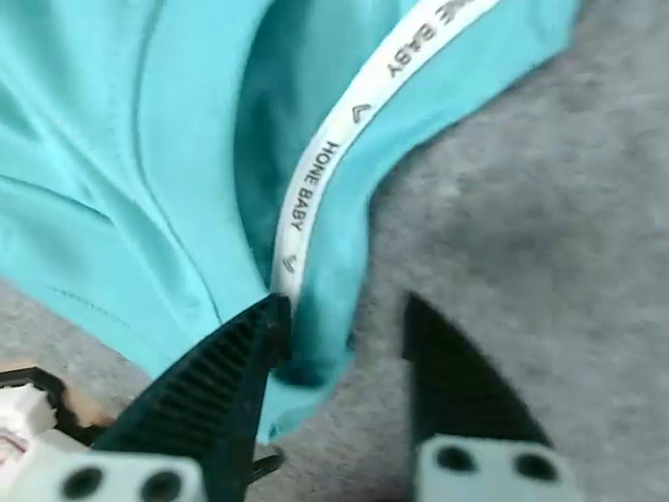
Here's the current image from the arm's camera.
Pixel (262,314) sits 121 millimeters from the camera.
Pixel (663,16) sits 92 millimeters from the camera.
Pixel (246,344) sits 110 millimeters from the camera.
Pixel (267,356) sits 116 millimeters from the camera.
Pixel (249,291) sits 140 millimeters from the camera.
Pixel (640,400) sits 161 millimeters from the camera.
